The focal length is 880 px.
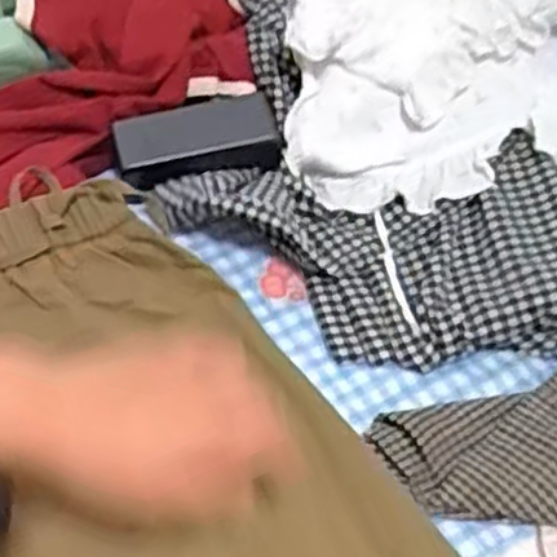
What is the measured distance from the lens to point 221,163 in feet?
2.318

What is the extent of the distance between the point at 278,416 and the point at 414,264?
25.5 cm

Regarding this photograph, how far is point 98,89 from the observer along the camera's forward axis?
2.344 feet

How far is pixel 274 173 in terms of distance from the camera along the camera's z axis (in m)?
0.706

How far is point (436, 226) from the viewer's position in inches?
27.25

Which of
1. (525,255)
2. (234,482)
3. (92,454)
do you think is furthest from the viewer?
(525,255)

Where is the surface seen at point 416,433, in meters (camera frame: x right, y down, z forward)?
(0.093, 0.105, 0.599)

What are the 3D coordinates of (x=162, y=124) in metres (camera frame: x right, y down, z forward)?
(-0.091, -0.118, 0.698)

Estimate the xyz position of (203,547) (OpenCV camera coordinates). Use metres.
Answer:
(-0.041, 0.148, 0.472)

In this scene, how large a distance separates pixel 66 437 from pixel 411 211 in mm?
392

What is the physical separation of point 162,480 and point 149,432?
24 millimetres

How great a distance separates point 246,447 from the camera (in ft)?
1.396

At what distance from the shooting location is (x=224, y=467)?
16.38 inches

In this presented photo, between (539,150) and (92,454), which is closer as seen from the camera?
(92,454)

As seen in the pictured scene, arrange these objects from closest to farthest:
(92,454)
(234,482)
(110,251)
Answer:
(92,454) → (234,482) → (110,251)

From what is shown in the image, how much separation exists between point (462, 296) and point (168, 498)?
0.326m

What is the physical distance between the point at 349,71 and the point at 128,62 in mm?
172

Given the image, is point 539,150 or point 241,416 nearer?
point 241,416

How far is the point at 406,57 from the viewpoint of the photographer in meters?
0.718

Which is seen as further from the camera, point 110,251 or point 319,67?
point 319,67

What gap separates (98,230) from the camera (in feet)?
2.001

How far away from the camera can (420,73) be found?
72.1 cm

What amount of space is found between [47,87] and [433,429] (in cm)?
40.0
